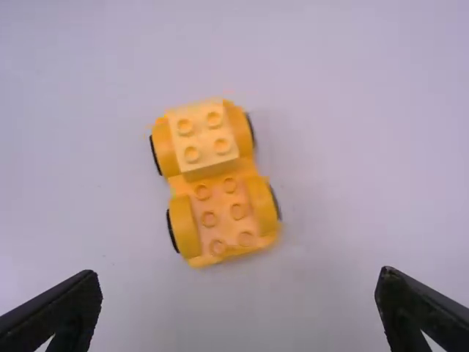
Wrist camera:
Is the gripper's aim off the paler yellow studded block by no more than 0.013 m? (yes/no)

no

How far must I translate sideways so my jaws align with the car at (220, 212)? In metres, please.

About 0.009 m to the left, I think.

